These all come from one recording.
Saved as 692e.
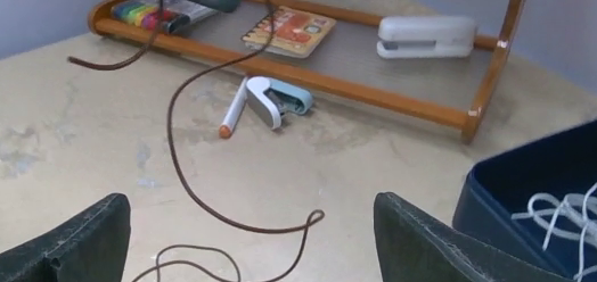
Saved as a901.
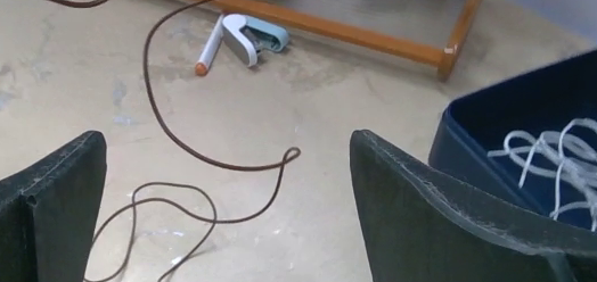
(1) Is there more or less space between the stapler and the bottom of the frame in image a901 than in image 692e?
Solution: More
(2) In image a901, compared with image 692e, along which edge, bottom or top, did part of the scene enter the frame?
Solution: Bottom
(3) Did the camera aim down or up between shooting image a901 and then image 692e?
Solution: Up
